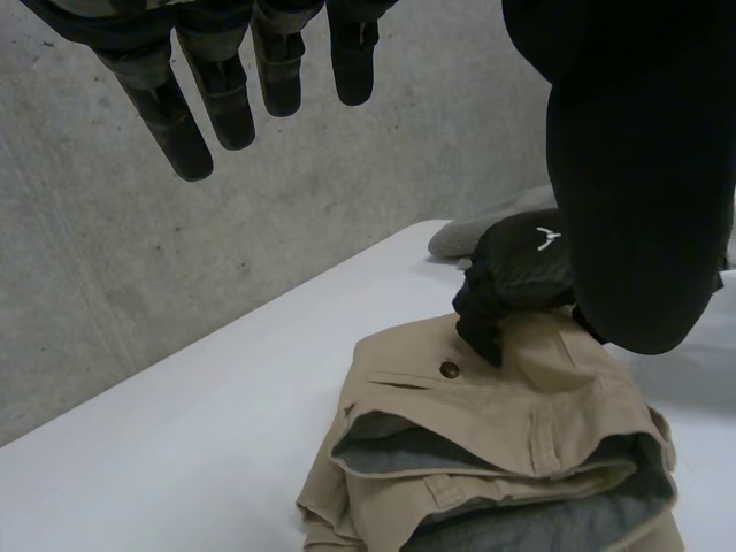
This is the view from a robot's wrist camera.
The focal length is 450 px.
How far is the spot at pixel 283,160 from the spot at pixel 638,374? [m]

Roughly 0.615 m.

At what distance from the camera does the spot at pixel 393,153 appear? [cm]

Somewhere near 95.1 cm.

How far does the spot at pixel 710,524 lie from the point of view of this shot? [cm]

About 24.3 cm from the camera.

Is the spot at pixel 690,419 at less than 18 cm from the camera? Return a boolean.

False

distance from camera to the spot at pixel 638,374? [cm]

Depth: 36.7 cm.

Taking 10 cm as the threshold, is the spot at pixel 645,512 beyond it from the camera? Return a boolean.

True

